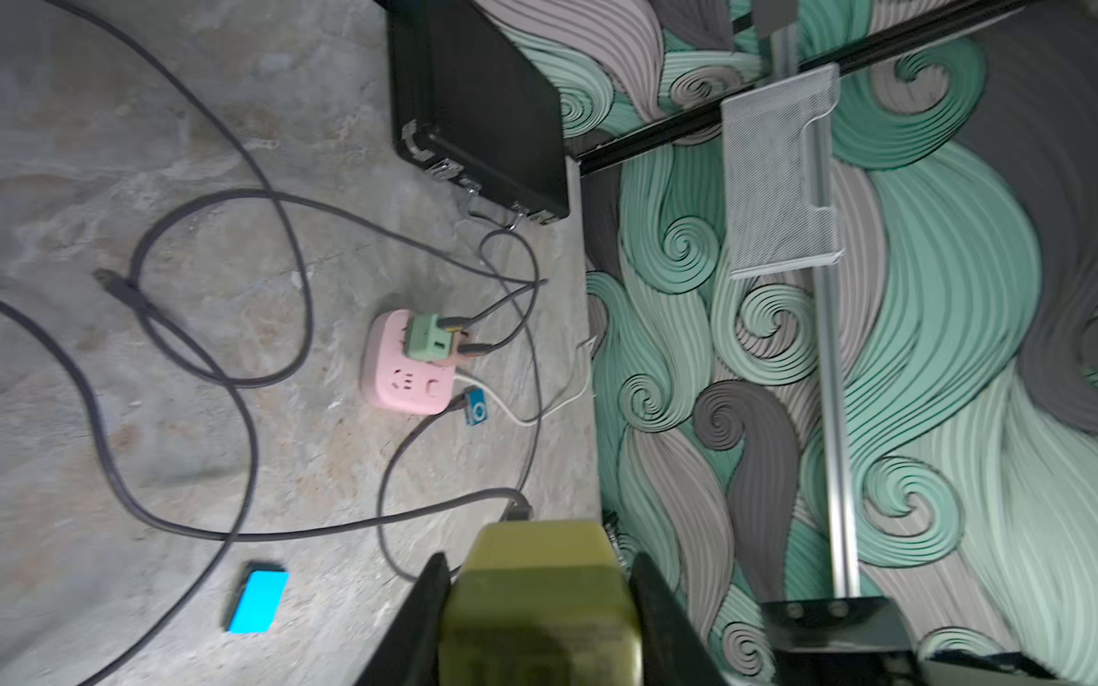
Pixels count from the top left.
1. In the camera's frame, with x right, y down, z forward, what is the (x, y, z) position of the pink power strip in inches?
(-5.5, 1.3, 15.6)
